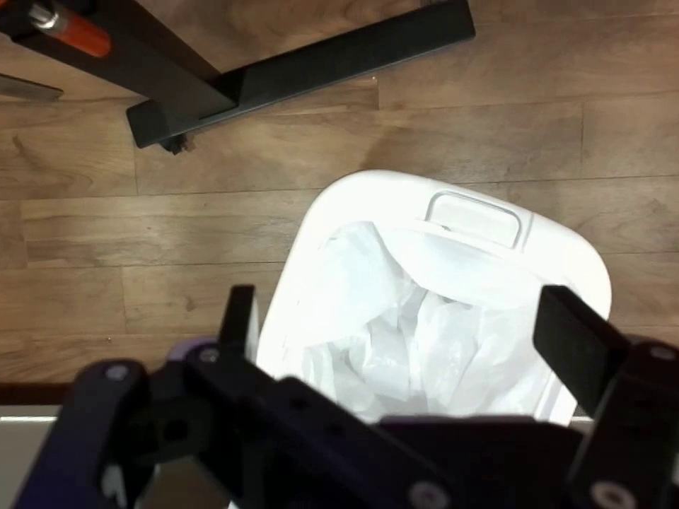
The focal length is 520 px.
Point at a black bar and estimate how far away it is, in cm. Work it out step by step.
Pixel: (418, 32)
Edges: (293, 50), (307, 91)
Apparent span = √((307 - 293)² + (91 - 50)²) = 43 px
Real span ≈ 7.7 cm
Distance from the camera = focal length × real span / apparent span = 520 × 7.7 / 43 = 93.1 cm
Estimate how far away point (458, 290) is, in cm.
48.8
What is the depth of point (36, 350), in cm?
116.8
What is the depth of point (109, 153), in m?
1.095
